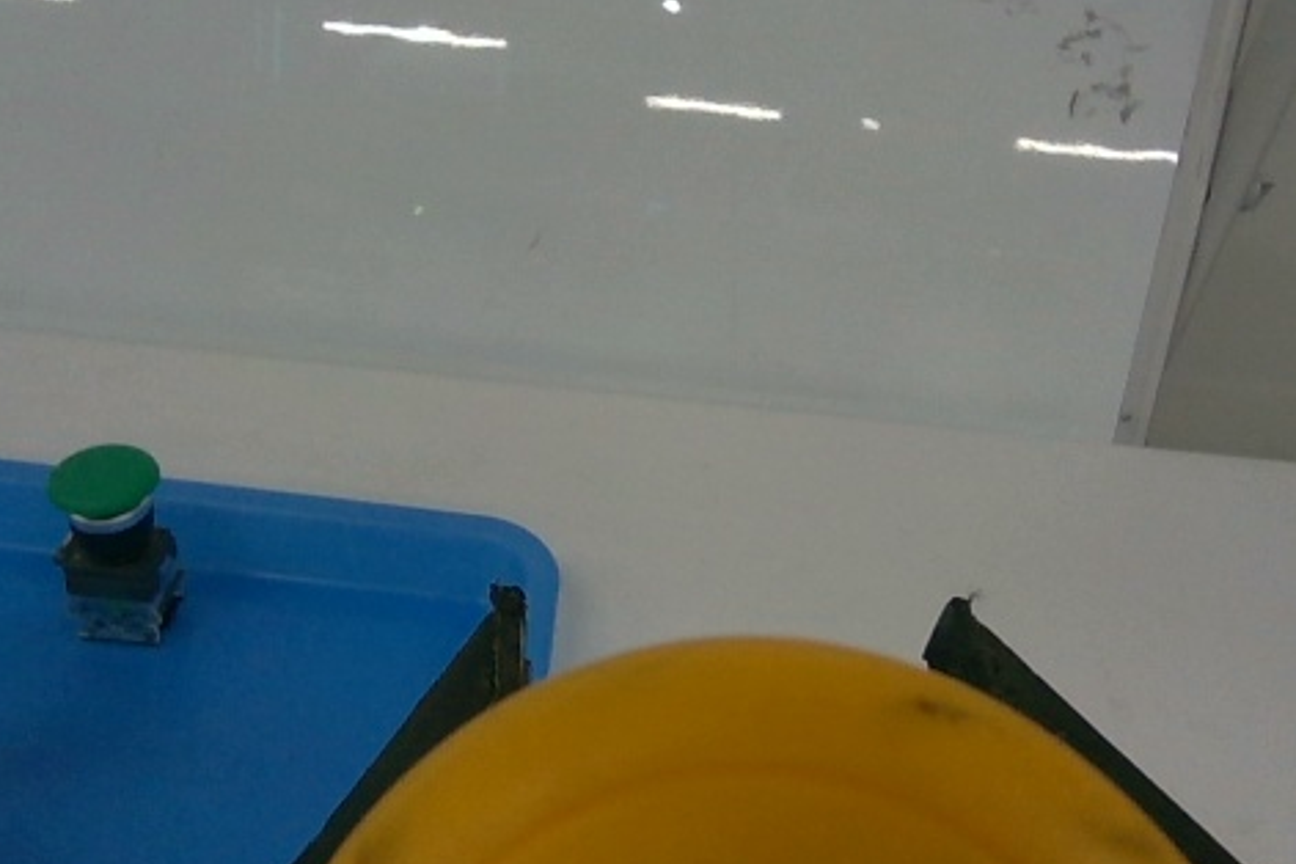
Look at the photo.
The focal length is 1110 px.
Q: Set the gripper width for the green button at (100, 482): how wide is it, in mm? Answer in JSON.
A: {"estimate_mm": 37}
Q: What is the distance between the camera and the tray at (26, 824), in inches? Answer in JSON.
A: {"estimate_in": 14.6}
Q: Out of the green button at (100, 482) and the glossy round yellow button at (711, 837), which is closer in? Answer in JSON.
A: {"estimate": "glossy round yellow button"}
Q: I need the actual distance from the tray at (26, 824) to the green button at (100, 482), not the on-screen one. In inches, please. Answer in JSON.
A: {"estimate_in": 4.6}
